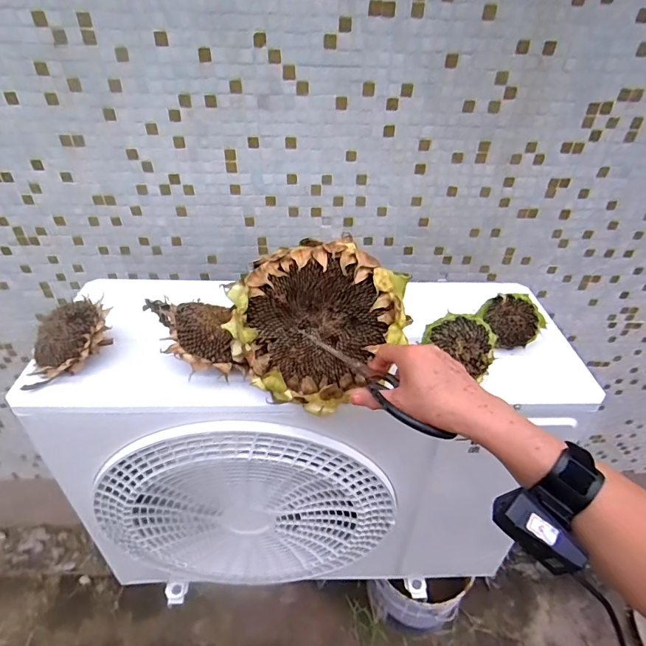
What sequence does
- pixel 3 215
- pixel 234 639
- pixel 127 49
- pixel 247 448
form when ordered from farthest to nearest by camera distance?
pixel 234 639
pixel 3 215
pixel 127 49
pixel 247 448

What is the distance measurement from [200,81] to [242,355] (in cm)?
45.6

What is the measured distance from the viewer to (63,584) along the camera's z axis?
1396 millimetres

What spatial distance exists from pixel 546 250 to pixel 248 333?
0.684 m

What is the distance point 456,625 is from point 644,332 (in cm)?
98.6

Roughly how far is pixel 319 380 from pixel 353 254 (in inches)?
6.47

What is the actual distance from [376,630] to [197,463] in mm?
999

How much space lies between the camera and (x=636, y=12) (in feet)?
2.110

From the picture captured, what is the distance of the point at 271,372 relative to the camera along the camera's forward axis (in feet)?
1.769

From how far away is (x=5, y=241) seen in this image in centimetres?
85.7

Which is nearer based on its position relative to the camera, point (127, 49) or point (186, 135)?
point (127, 49)

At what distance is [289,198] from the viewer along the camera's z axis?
0.827m

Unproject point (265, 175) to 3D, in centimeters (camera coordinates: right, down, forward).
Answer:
(-10.6, -27.0, 79.6)

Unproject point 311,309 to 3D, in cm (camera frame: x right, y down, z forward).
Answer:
(-1.5, -1.8, 56.7)

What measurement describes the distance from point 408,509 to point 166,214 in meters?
0.776

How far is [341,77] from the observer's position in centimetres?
69.4

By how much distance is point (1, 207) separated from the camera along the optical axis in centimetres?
81.6

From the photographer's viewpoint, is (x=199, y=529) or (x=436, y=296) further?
(x=436, y=296)

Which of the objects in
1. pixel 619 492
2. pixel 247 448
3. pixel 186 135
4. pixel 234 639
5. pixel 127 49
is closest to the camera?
pixel 619 492

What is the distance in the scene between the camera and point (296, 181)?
80.4cm

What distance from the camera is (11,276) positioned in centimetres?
90.9

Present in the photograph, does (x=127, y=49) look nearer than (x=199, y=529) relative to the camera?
Yes

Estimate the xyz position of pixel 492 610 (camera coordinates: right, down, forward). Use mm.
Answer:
(513, 867, 1311)
